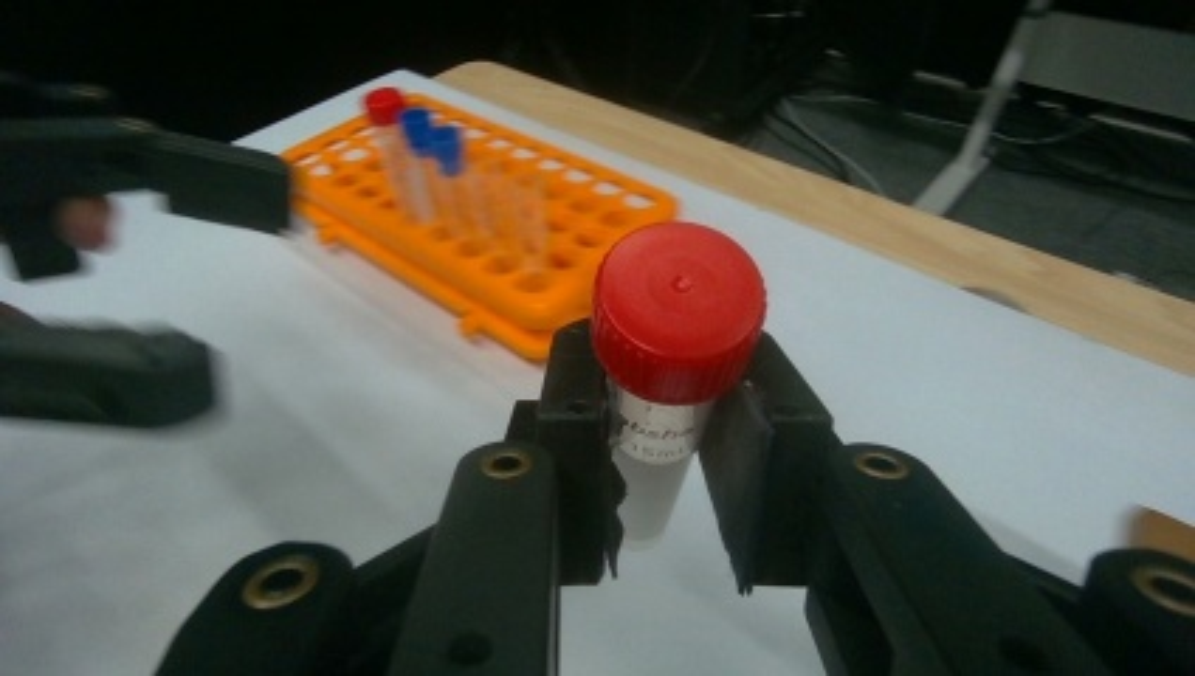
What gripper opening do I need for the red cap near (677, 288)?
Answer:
Looks like 2.2 centimeters.
